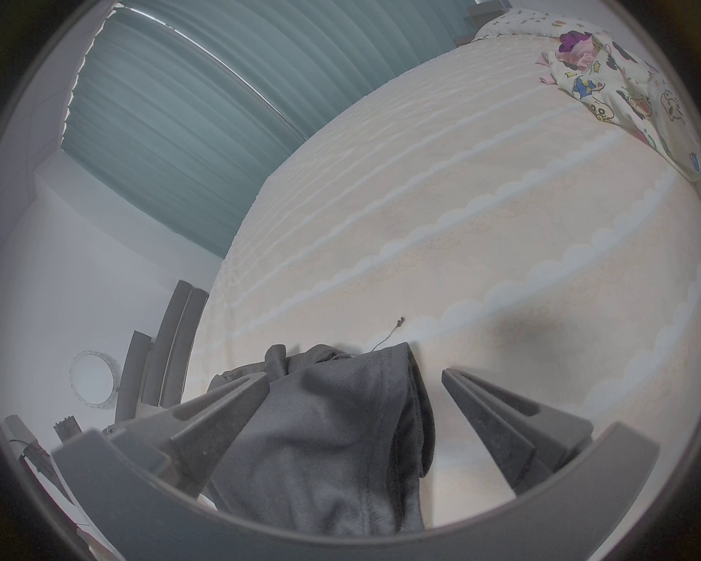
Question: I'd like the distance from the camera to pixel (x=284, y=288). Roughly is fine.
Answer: Around 25 centimeters.

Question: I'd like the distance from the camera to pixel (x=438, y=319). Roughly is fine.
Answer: Around 11 centimeters.

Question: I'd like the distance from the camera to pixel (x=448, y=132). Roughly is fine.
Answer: Around 19 centimeters.

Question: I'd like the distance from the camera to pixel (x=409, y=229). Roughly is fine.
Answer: Around 16 centimeters.

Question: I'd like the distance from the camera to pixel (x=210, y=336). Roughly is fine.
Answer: Around 38 centimeters.

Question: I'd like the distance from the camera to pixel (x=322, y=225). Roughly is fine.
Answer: Around 26 centimeters.

